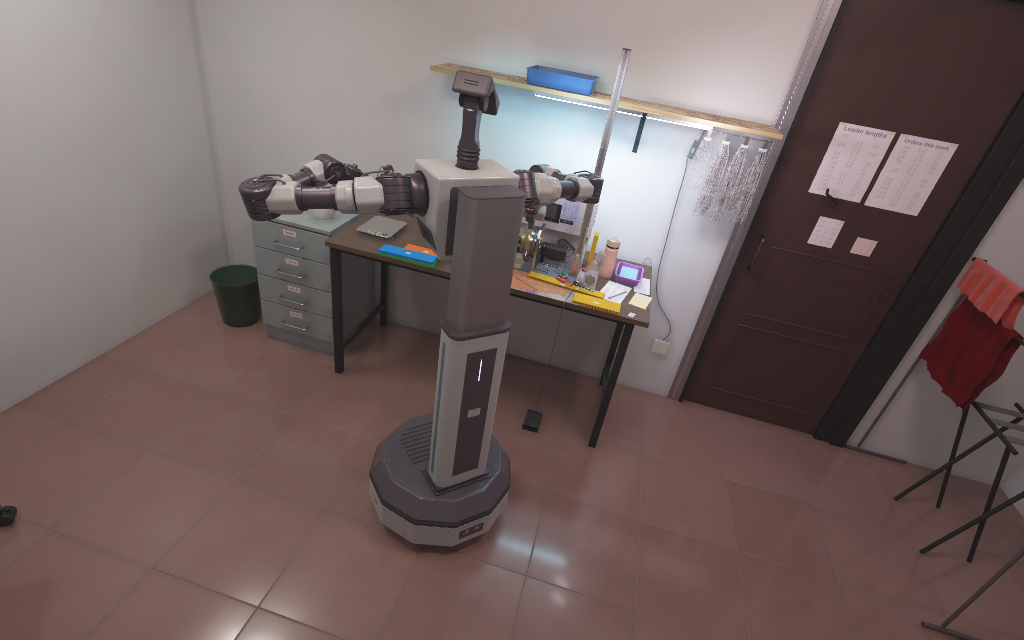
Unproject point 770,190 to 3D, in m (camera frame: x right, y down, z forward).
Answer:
(1.150, -0.576, 2.301)

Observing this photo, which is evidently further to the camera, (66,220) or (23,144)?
(66,220)

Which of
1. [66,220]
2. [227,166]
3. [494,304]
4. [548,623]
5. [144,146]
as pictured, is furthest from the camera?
[227,166]

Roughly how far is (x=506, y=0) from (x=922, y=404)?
2772 millimetres

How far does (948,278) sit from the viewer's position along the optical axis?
2260mm

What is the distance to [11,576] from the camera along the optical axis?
163.7 cm

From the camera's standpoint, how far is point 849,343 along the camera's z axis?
2.541 meters

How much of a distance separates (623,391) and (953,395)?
143.9 cm

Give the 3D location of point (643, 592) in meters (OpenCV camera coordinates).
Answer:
(0.485, 1.005, 1.909)

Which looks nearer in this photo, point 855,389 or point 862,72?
point 862,72

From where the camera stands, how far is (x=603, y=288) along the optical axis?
2295 mm

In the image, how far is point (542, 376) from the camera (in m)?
2.937

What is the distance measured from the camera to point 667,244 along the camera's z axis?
2530 mm

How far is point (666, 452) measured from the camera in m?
2.559

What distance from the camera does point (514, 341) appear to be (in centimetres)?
302.5

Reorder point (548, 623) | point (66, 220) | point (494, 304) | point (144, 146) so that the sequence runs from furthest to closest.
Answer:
point (144, 146) → point (66, 220) → point (548, 623) → point (494, 304)

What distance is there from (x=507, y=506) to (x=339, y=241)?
1362mm

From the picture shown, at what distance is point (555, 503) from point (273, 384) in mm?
1482

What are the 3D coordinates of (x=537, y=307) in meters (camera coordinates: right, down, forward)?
(0.142, -0.070, 2.878)

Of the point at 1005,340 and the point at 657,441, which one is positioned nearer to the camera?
the point at 1005,340

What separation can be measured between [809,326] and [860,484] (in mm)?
829

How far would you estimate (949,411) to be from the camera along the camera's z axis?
2581 mm

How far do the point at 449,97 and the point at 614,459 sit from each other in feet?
6.201
